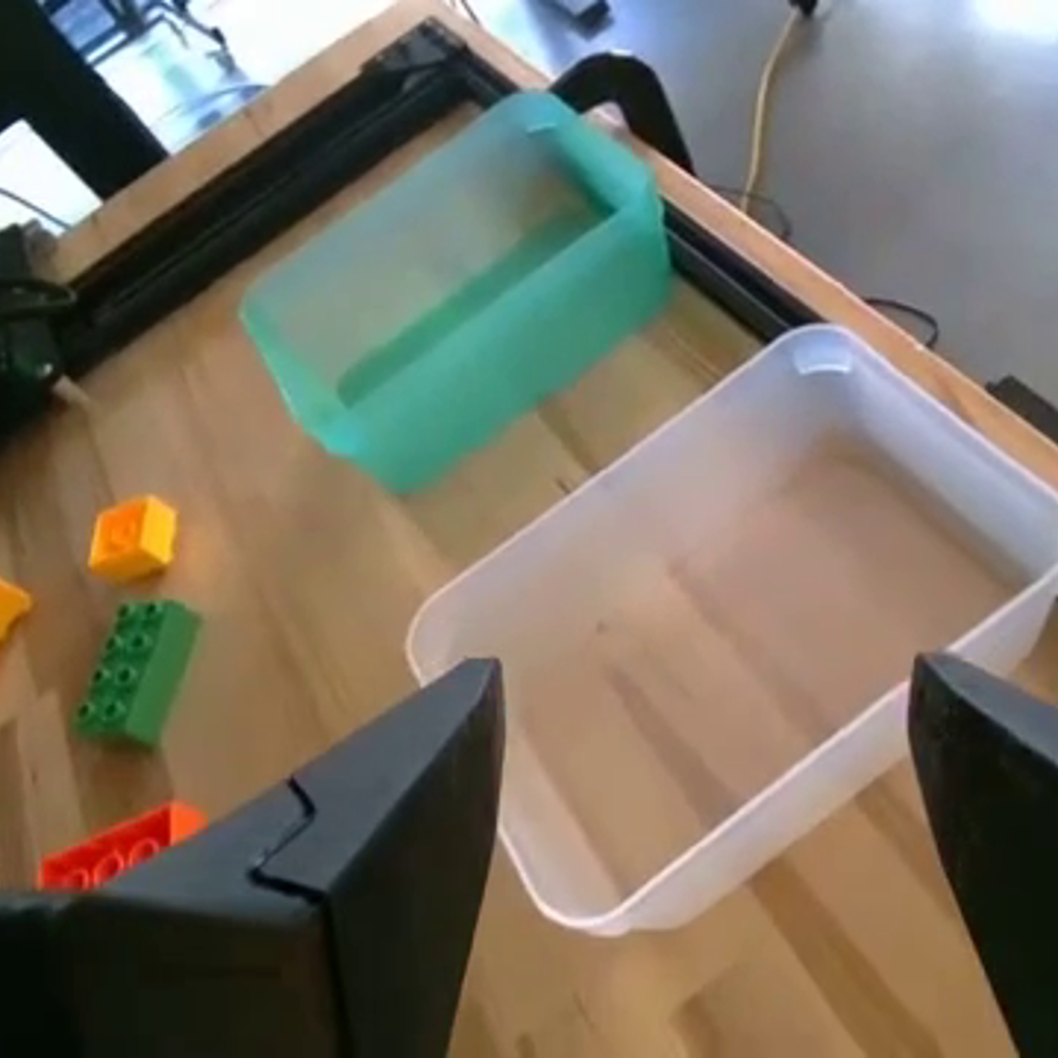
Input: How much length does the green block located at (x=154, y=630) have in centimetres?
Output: About 6.2cm
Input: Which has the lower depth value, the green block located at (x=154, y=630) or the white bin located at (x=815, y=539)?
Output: The white bin
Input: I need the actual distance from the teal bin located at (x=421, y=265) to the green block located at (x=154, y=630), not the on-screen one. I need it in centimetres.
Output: About 22.5cm
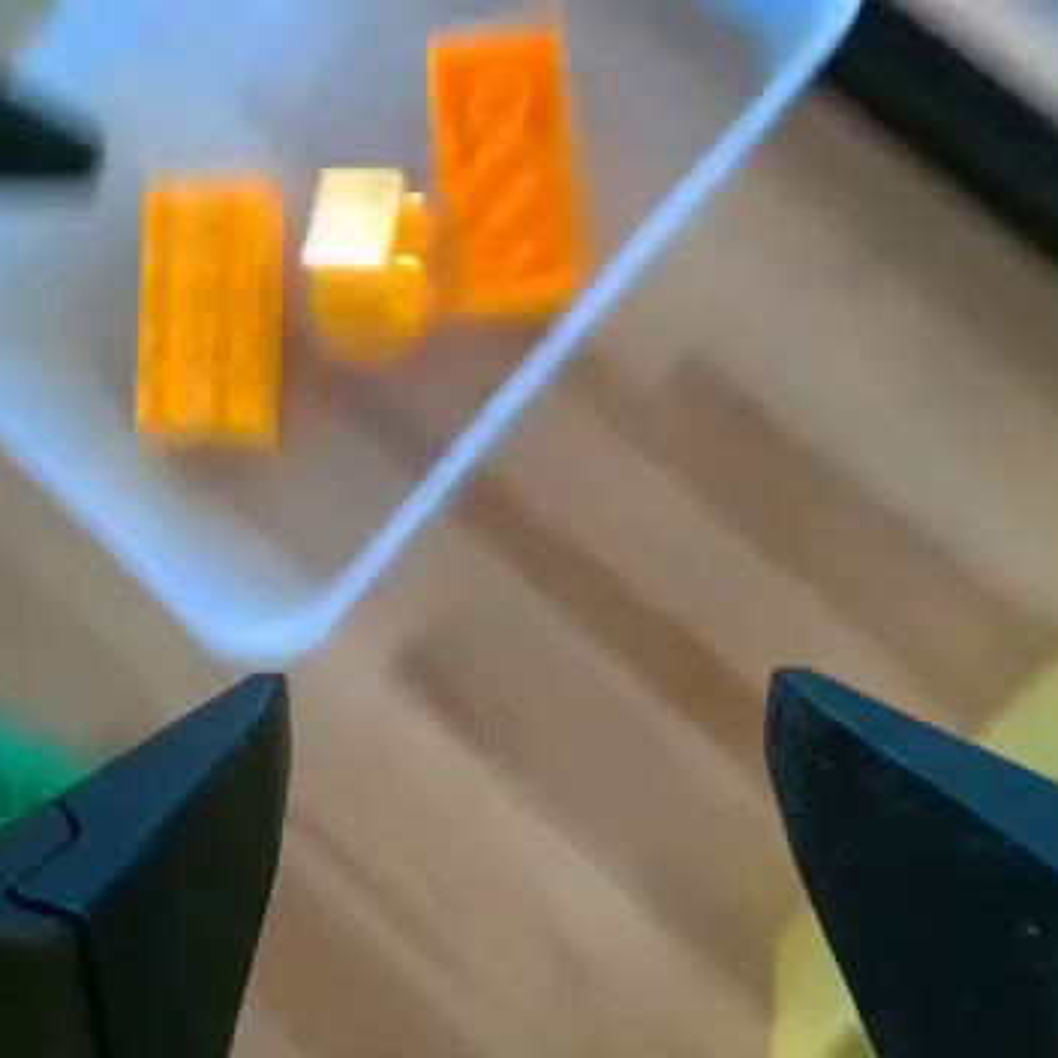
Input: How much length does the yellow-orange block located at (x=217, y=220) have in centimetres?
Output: About 6.5cm
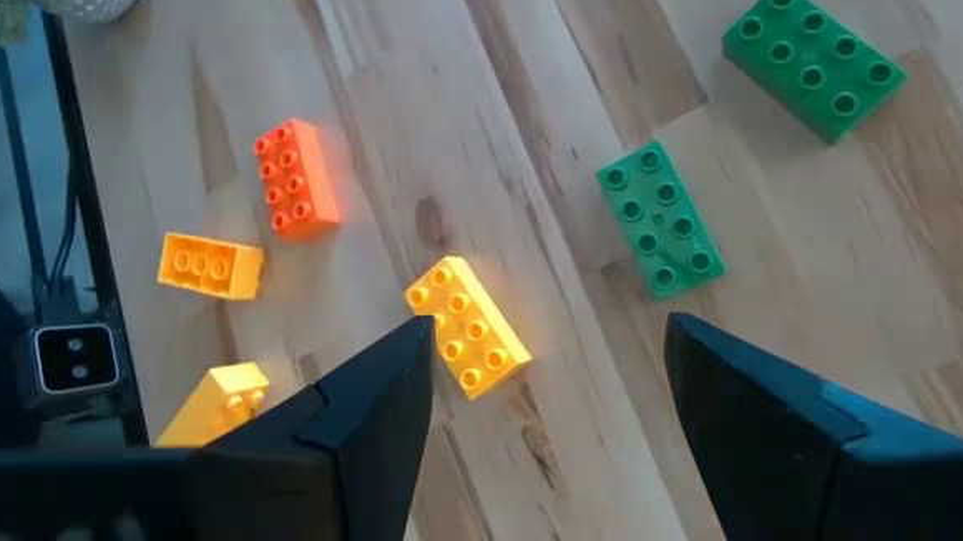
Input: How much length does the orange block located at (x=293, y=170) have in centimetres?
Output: About 6.8cm
